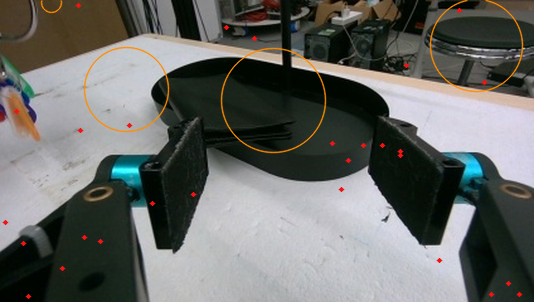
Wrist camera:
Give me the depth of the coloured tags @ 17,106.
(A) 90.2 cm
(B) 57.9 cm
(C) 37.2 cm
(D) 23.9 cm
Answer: (D)
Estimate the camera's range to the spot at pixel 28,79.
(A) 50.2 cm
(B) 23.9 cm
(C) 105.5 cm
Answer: (A)
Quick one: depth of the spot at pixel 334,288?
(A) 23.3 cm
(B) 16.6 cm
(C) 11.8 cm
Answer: (B)
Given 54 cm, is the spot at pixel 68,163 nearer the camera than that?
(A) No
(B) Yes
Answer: (B)
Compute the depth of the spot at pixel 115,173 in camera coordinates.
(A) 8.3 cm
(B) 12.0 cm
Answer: (A)
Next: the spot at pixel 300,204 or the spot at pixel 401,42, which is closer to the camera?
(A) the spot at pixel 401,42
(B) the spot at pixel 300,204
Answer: (B)
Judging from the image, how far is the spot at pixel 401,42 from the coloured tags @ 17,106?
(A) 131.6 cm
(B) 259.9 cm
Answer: (B)
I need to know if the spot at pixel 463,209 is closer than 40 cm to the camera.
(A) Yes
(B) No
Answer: (A)
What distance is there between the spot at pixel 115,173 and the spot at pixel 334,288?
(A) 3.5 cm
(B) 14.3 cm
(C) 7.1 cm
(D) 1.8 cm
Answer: (B)
